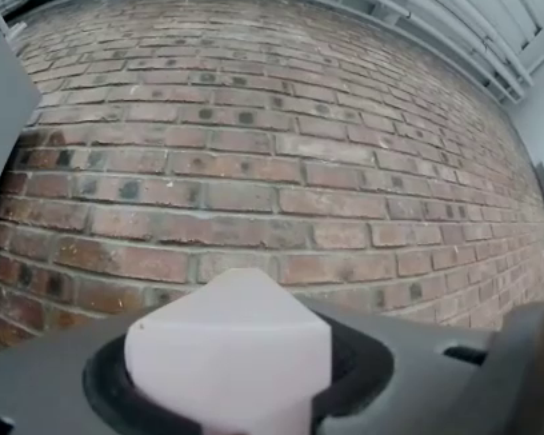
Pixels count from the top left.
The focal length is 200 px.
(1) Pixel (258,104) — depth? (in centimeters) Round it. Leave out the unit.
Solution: 40
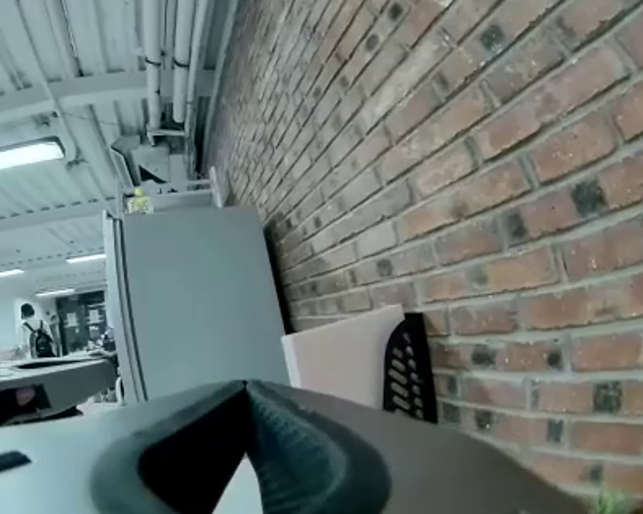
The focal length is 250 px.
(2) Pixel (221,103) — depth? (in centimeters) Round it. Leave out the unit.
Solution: 130
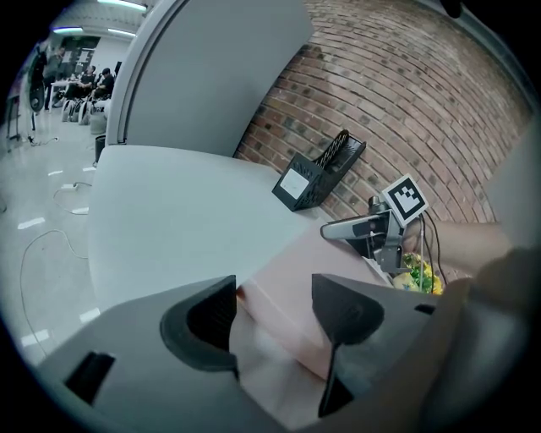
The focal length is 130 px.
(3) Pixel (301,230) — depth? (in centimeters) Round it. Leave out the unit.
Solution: 28
